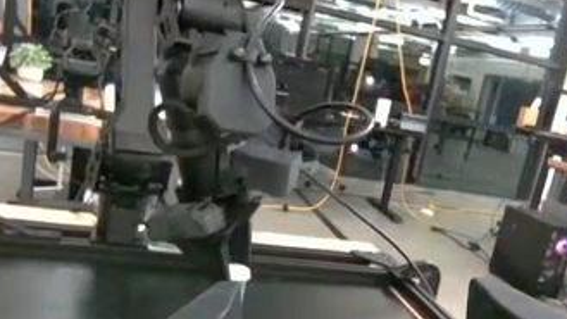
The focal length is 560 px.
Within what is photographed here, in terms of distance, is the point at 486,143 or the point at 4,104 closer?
the point at 4,104

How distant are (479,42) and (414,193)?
4.783 feet

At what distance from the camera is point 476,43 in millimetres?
4976

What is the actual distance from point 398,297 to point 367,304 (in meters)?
0.06

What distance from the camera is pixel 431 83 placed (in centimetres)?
485.7

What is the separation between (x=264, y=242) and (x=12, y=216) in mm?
323

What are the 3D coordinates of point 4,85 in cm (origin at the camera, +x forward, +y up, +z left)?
(182.7, 22.7, 87.1)

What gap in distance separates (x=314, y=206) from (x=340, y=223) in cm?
25.7

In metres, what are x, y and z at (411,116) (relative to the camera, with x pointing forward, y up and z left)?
(4.387, 0.331, -1.002)

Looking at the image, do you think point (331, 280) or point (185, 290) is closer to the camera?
point (185, 290)

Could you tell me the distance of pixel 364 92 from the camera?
479.2 cm

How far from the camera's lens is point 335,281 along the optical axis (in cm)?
73.1

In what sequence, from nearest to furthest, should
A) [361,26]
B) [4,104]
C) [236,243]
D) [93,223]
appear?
[236,243]
[93,223]
[4,104]
[361,26]

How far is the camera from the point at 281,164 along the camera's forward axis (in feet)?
1.61

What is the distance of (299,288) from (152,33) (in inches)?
13.74

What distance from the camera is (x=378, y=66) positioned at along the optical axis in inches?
188.81

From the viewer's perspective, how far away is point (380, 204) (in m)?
4.70

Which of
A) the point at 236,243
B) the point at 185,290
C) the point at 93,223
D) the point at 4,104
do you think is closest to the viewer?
the point at 236,243

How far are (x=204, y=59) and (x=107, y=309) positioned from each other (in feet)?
0.89

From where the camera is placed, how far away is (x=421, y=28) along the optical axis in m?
4.81

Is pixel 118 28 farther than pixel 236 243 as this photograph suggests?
Yes

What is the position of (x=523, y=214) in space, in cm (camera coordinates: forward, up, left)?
(341.4, -34.5, -150.3)

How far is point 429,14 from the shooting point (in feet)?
15.75
